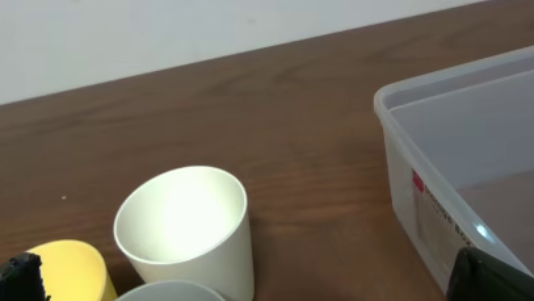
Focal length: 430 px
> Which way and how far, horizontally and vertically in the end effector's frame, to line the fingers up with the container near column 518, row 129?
20.5 centimetres to the right, 6.9 centimetres down.
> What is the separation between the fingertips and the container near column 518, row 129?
Roughly 29.7 centimetres.
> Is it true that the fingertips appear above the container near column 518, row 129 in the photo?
No.
